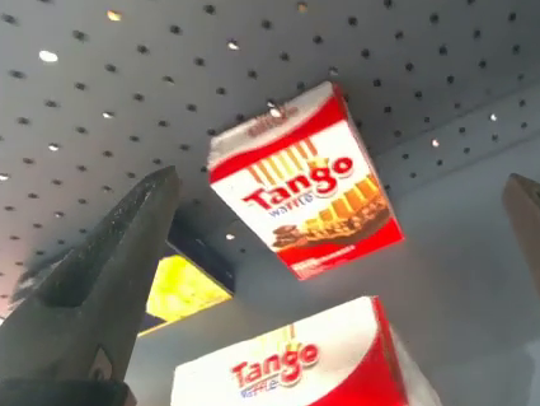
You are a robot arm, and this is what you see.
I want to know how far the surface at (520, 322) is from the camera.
roughly 256 mm
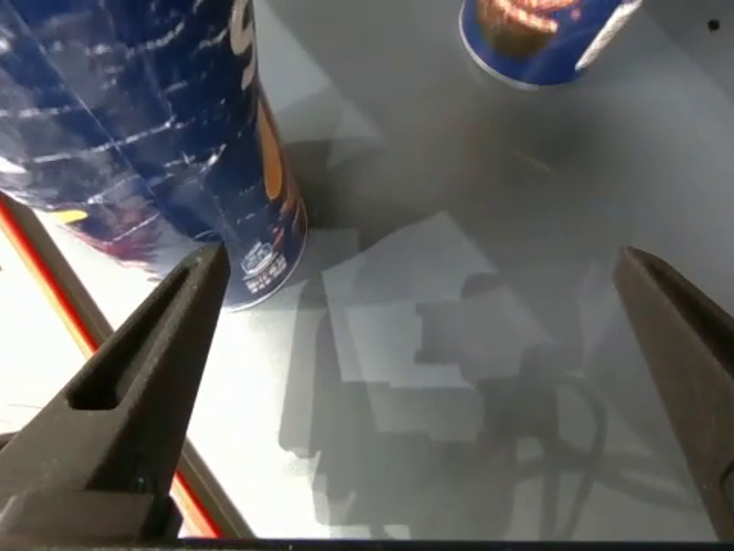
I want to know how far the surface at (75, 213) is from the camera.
roughly 106 mm
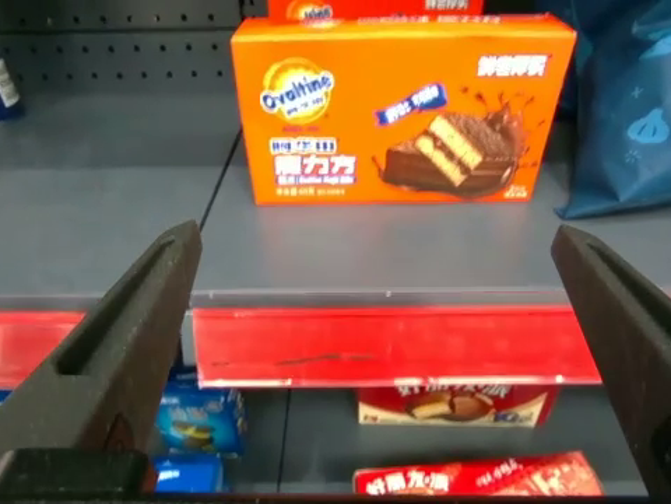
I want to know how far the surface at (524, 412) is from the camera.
roughly 601 mm
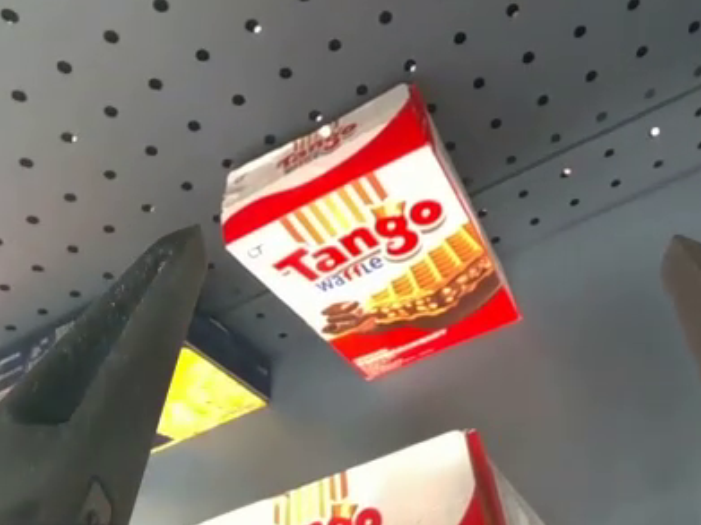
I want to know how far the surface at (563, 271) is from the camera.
roughly 329 mm
